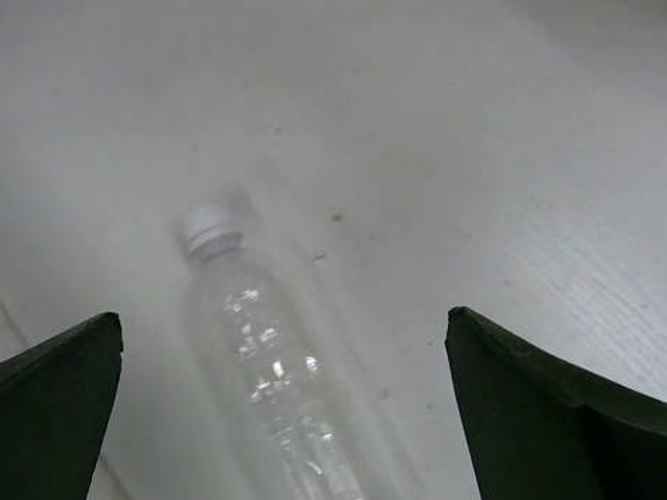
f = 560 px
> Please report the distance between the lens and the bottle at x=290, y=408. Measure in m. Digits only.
0.328
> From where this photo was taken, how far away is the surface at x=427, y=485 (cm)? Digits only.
31.5
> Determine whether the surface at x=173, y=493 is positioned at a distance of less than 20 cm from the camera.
No.
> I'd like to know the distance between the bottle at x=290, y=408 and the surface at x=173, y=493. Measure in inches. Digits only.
3.4
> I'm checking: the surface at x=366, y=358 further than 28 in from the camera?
No.
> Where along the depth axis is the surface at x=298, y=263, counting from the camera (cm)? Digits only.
34.0
